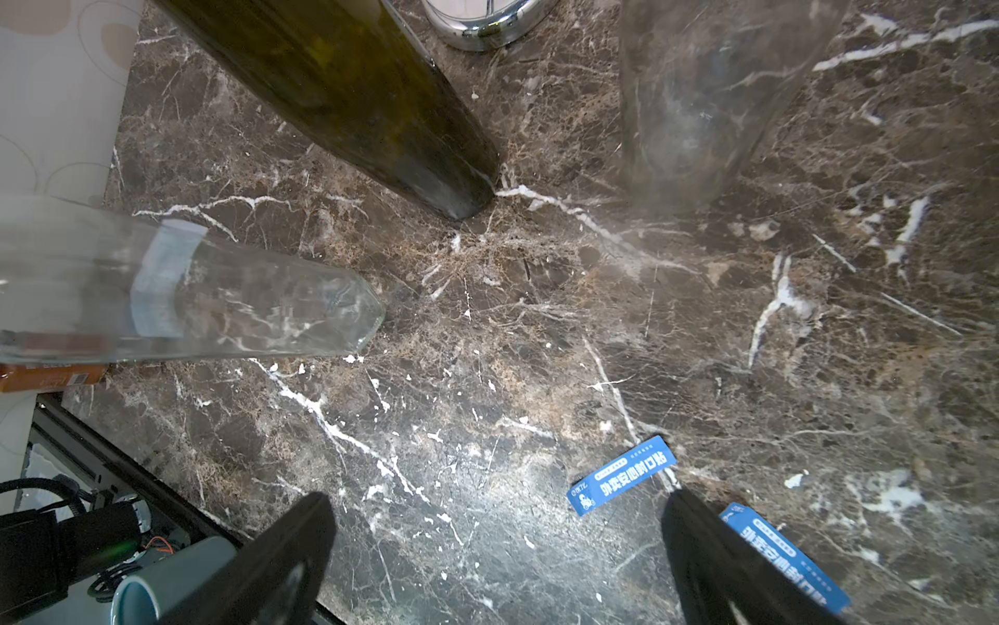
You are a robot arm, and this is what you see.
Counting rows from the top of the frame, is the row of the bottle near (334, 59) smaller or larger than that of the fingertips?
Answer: smaller
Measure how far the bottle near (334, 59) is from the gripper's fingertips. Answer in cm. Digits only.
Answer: 16.8
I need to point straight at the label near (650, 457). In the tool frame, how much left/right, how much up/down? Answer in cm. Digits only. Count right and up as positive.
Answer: [10.5, -10.5]
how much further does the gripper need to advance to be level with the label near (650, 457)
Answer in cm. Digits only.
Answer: 11.3
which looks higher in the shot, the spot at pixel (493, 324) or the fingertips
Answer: the spot at pixel (493, 324)
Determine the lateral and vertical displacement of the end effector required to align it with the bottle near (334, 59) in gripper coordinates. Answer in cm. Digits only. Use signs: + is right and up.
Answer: [-6.8, 11.0]
